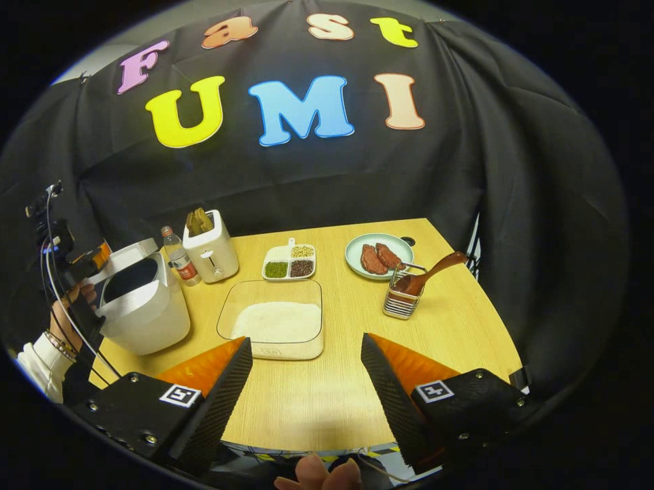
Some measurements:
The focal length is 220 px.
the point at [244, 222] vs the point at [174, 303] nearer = point at [174, 303]
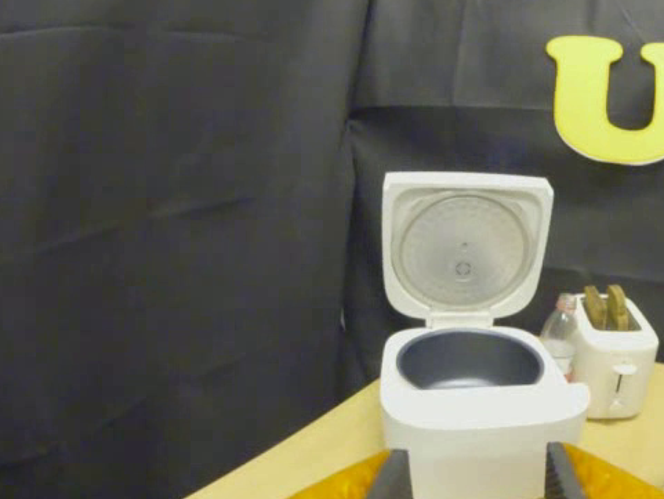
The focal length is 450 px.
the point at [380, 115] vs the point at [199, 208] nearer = point at [199, 208]
